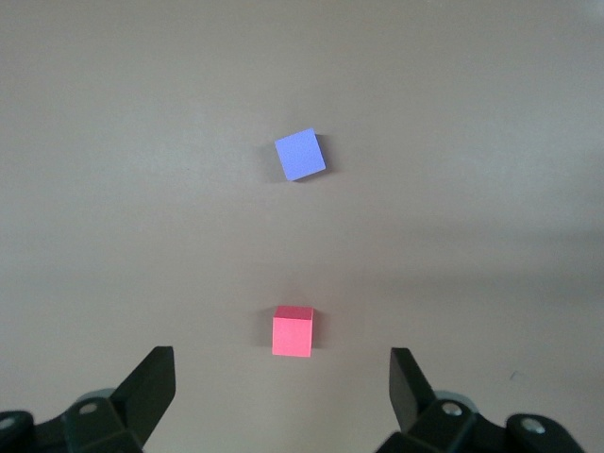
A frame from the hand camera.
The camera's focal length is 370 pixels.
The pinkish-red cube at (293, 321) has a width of 61mm.
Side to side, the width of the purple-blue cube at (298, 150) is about 58mm.
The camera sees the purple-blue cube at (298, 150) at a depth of 538mm.
